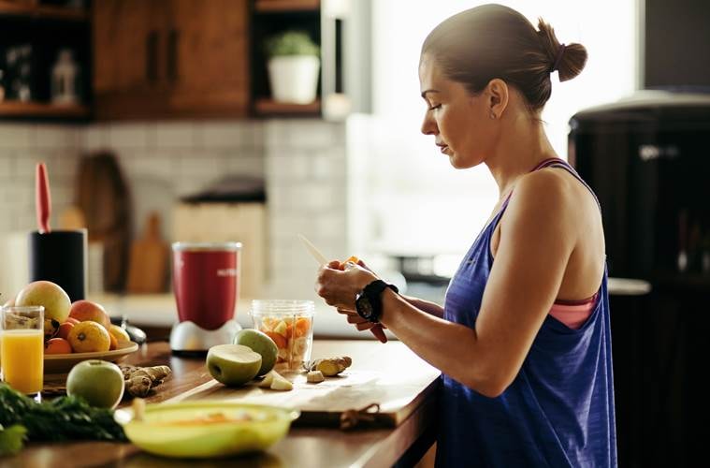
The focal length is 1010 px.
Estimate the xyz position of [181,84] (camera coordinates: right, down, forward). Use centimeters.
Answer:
(-75, -65, 440)

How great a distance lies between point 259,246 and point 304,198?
11.7 inches

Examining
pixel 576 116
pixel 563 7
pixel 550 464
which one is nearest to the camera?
pixel 550 464

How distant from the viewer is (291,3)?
4266 millimetres

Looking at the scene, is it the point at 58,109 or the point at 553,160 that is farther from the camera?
the point at 58,109

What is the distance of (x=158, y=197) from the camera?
4.82 meters

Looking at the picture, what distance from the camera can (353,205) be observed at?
439 centimetres

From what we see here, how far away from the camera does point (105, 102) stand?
4527 millimetres

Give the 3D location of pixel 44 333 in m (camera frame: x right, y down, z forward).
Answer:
(-0.58, 0.19, 1.89)

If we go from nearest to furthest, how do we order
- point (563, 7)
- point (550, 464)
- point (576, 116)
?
1. point (550, 464)
2. point (576, 116)
3. point (563, 7)

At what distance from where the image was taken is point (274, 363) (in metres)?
1.98

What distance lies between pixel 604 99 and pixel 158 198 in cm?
211

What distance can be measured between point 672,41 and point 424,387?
247cm

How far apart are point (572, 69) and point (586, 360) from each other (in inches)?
21.5

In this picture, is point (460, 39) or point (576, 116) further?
point (576, 116)

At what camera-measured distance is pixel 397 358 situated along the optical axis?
7.36 ft

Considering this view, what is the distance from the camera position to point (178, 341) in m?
2.36

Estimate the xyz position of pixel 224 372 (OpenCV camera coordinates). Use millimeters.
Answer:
(-238, 252, 1850)

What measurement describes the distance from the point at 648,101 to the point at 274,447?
2445mm

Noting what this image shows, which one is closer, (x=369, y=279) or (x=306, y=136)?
(x=369, y=279)

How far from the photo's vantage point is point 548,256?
5.38 ft

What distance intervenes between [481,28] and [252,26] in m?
2.65

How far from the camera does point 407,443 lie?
65.8 inches
